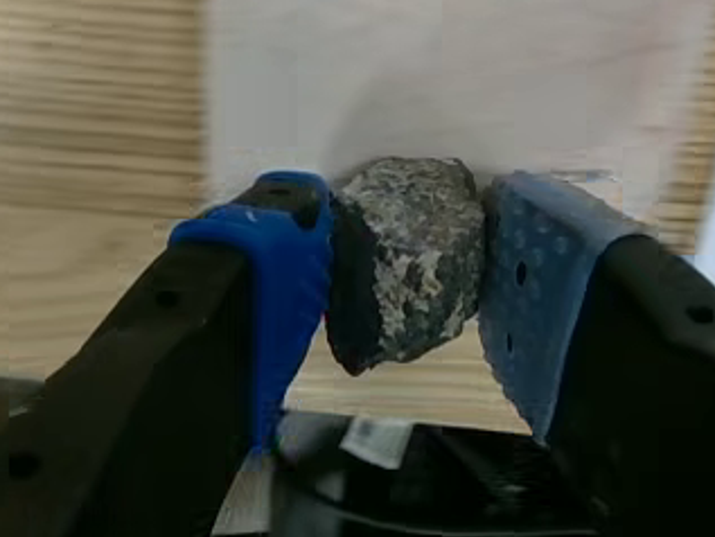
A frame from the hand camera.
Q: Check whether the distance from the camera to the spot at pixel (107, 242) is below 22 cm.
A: yes
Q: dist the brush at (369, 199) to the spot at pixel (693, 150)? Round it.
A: This photo doesn't show any brush.
